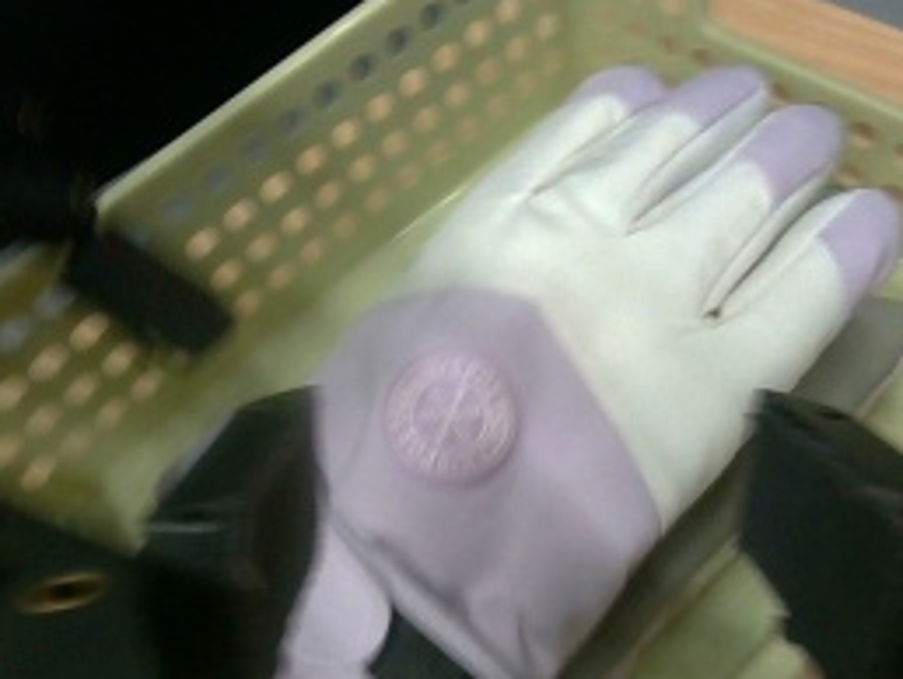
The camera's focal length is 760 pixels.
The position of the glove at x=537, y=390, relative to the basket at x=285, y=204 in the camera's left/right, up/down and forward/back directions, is 8 centimeters to the right, 7 centimeters down and 9 centimeters back.
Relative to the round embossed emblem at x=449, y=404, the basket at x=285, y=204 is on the left in the image.
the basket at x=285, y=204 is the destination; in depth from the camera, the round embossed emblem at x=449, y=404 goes farther
